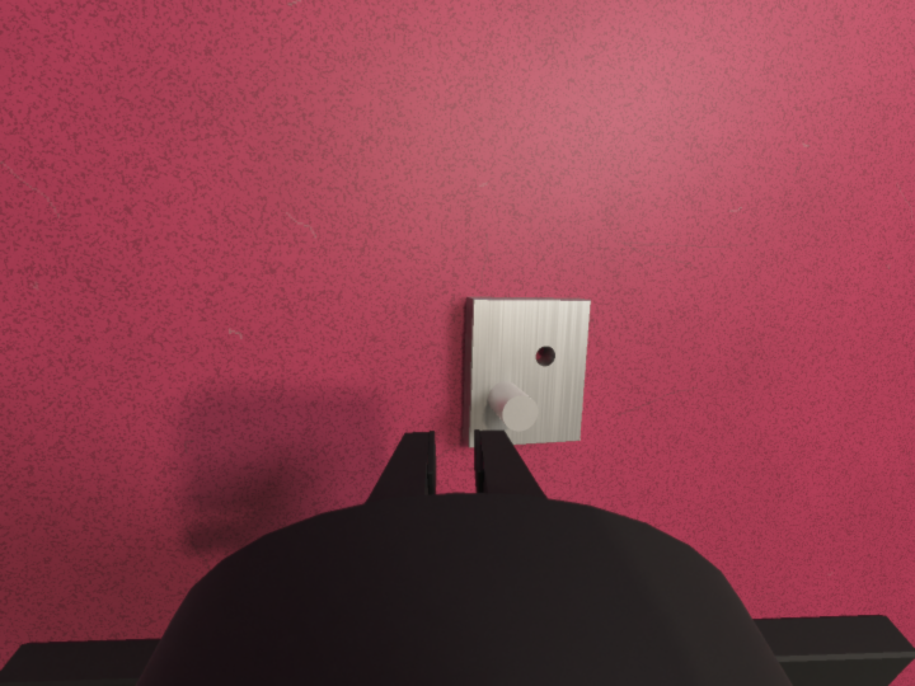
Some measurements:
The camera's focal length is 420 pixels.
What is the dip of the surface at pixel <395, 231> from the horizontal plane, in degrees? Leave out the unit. 0
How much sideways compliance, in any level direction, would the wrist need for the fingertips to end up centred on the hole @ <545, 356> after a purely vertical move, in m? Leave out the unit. 0.053
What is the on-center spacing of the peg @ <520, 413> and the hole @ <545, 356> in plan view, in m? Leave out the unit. 0.025
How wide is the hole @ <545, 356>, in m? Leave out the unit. 0.009
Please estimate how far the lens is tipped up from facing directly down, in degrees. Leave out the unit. 15
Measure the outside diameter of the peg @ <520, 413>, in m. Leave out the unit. 0.014
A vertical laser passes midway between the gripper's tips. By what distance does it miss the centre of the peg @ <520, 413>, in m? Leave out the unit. 0.035
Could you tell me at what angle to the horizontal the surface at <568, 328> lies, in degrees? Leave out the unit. 0
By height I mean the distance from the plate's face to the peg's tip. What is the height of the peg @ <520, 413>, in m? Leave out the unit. 0.020
